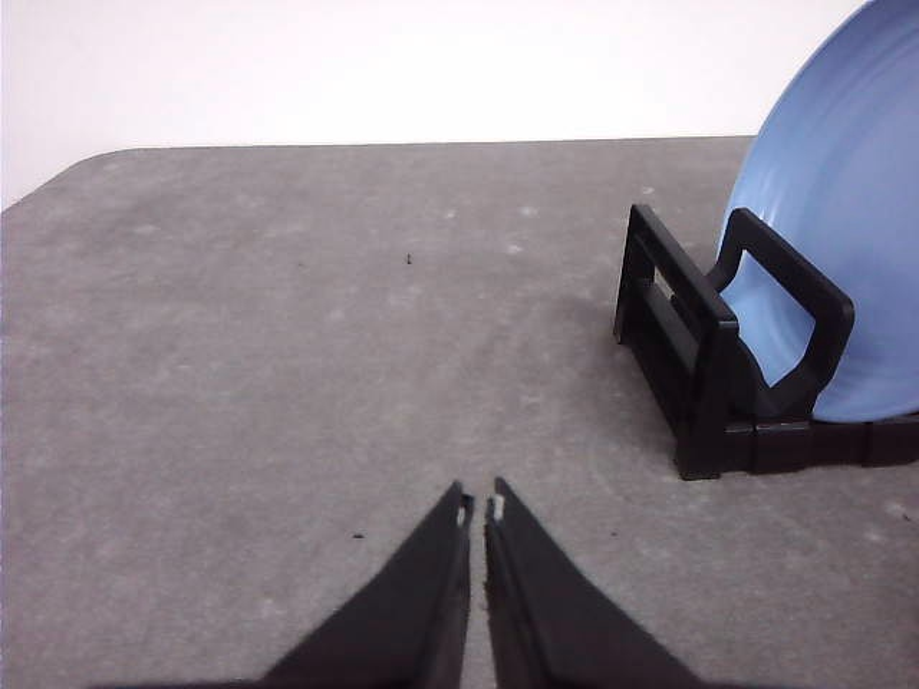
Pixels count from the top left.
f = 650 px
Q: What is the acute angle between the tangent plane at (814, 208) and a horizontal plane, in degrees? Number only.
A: 65
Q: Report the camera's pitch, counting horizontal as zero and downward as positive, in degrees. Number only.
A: 33
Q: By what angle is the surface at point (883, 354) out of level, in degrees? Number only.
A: 56
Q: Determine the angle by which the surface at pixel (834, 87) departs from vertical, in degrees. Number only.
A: 4
